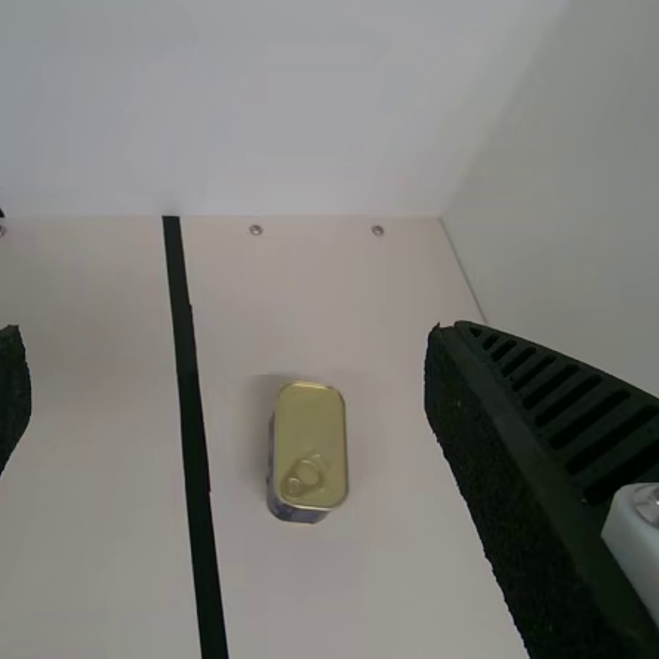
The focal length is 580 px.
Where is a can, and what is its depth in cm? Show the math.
Position in the image: (308, 421)
Edges: (307, 382), (307, 522)
Span in pixels = 522 - 382 = 140 px
Real span: about 10.5 cm
Distance from the camera = focal length * real span / span in pixels = 580 * 10.5 / 140 = 43.5 cm
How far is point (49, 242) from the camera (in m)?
0.567
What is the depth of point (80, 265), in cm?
55.7
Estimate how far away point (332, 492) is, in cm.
42.4
